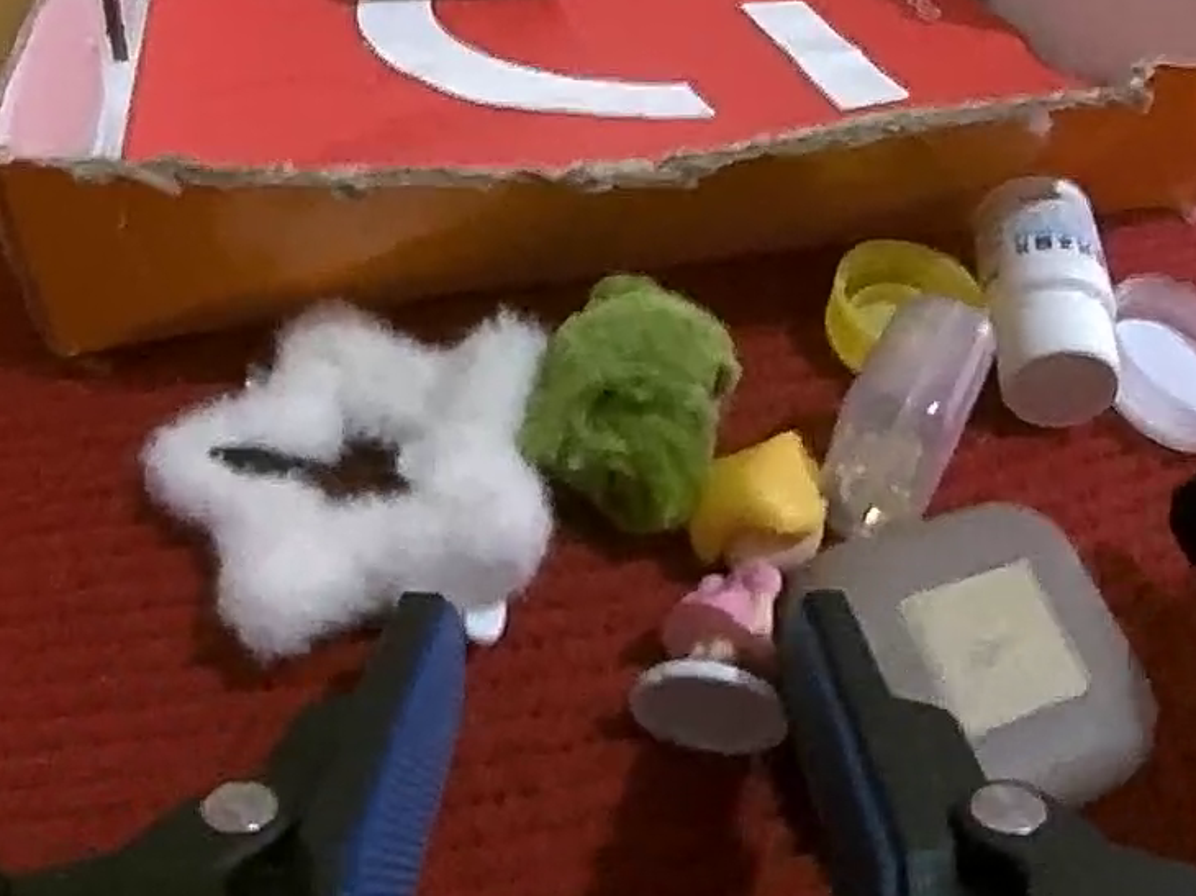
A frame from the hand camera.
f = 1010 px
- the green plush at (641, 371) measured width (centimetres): 2.7
